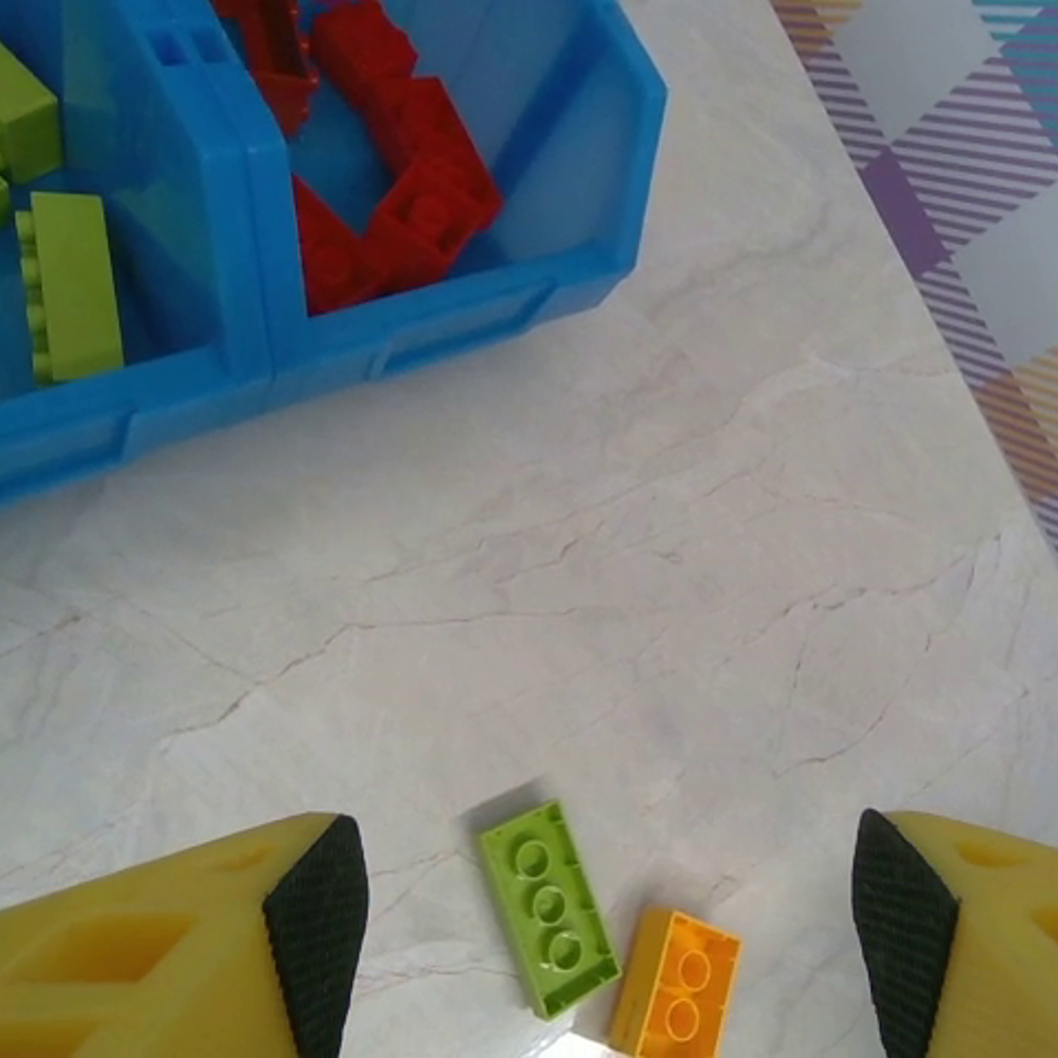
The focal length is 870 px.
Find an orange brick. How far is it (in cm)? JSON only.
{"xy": [677, 981], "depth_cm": 29.7}
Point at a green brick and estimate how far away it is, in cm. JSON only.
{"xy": [549, 909], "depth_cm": 29.7}
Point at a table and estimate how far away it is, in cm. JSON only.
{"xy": [748, 508], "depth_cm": 40.8}
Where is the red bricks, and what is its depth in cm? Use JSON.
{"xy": [426, 217], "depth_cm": 32.0}
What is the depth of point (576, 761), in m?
0.327
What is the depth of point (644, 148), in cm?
30.6
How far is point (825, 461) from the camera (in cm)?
44.3
